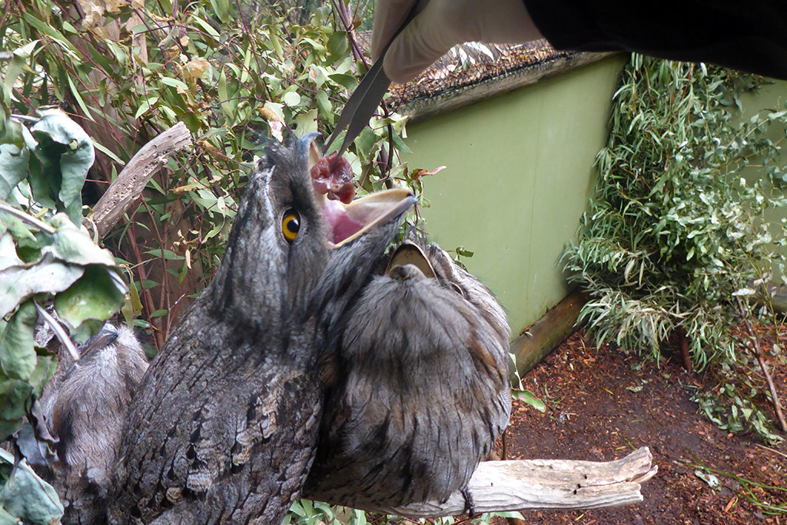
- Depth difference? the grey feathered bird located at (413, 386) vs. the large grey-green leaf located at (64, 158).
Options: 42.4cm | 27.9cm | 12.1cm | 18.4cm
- 12.1cm
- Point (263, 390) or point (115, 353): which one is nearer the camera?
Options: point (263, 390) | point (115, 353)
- point (263, 390)
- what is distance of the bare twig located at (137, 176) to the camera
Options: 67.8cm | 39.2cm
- 67.8cm
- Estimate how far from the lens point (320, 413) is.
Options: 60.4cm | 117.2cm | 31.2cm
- 60.4cm
